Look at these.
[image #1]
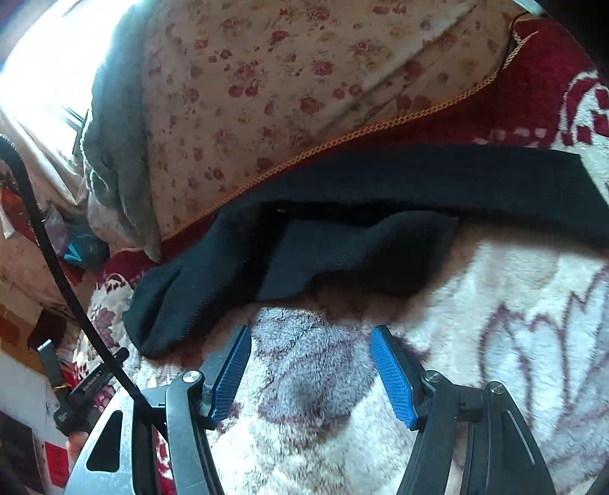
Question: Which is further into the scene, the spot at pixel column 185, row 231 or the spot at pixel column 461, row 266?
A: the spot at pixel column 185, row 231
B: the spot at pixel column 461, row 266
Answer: A

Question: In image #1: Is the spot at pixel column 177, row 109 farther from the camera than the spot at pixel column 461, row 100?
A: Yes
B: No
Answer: A

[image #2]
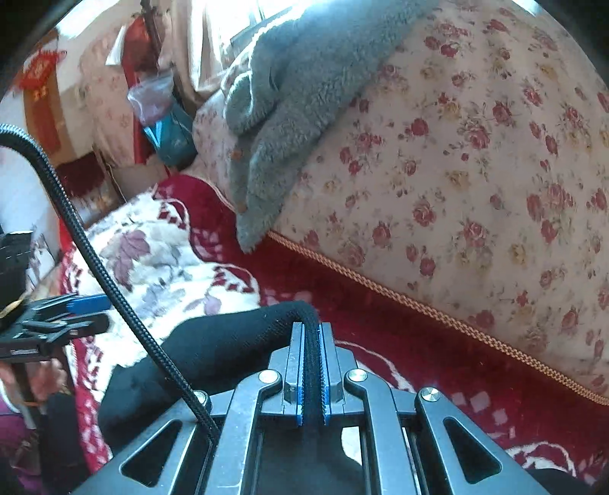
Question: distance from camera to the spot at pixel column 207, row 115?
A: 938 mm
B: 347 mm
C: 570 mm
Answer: C

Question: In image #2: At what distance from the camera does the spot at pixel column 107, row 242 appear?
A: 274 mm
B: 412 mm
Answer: B

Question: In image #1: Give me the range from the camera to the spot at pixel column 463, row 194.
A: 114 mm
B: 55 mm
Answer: A

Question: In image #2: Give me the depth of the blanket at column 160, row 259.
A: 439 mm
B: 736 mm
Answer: A

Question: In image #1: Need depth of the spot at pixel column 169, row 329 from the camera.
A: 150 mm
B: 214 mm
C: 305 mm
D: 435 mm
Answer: B

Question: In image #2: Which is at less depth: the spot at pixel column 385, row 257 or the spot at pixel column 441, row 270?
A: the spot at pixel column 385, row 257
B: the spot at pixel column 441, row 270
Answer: B

